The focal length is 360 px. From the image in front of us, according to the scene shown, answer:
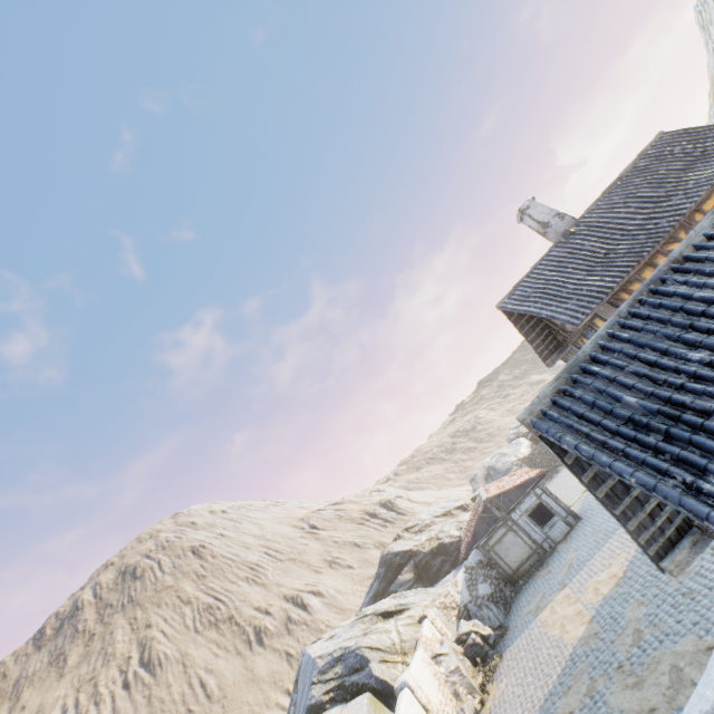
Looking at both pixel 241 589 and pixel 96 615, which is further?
pixel 96 615

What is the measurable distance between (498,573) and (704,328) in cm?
2329

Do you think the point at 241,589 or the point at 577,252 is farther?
the point at 241,589

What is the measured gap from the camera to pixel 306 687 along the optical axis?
19891 millimetres

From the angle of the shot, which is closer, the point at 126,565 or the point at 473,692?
the point at 473,692

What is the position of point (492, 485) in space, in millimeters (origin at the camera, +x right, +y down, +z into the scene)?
(11497, 10930, 30281)

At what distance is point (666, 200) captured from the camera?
41.8 feet

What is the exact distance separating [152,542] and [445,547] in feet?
234

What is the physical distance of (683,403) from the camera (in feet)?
11.5

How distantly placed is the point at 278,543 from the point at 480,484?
40804 millimetres

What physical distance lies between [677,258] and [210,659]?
59347 mm

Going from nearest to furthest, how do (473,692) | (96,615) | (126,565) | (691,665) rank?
(691,665)
(473,692)
(96,615)
(126,565)

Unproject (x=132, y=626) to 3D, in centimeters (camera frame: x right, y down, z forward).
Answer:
(-3436, 4118, 5456)

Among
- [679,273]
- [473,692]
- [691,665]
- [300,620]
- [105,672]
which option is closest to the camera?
[679,273]

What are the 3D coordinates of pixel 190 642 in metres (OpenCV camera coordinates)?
(-22.25, 38.03, 47.62)

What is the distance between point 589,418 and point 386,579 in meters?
36.5

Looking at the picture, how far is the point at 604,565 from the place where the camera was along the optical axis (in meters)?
15.4

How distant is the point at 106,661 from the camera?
1961 inches

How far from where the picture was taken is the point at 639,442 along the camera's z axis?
11.7 feet

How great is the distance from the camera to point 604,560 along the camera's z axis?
1566cm

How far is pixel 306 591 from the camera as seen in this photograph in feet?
163

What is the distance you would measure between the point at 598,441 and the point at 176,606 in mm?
70050

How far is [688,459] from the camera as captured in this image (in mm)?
3195
